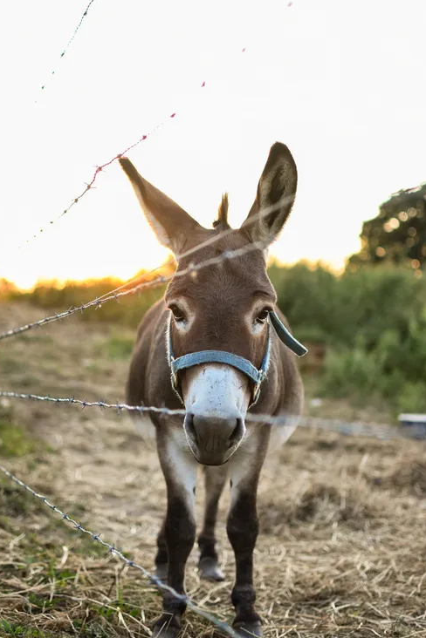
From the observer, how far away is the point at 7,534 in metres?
3.73

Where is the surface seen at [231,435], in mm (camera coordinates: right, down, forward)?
(65, 401, 2117)

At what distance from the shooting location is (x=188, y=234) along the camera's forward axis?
2840mm

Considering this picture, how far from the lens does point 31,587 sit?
3.02m

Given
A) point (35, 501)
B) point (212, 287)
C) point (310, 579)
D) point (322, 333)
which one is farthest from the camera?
point (322, 333)

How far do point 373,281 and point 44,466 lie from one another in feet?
25.6

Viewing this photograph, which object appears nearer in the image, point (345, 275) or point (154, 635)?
point (154, 635)

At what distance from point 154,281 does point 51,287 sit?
55.5ft

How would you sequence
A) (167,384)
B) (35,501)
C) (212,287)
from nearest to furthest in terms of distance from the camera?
1. (212,287)
2. (167,384)
3. (35,501)

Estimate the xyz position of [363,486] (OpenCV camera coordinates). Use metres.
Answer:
(1.26, 1.41, 5.14)

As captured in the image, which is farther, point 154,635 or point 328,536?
point 328,536

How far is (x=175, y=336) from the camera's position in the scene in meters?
2.51

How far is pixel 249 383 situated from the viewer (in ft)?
7.73

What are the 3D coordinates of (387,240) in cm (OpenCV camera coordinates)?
(431, -196, 1520)

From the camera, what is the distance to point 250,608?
9.45 feet

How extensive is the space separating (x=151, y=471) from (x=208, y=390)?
14.0 ft

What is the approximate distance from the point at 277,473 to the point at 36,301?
13991 mm

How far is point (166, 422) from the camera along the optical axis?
2.86 metres

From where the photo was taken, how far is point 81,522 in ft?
14.5

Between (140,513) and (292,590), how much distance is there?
1.88 metres

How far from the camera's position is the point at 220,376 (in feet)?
7.03

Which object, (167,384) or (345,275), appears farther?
(345,275)

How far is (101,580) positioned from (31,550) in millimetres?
548
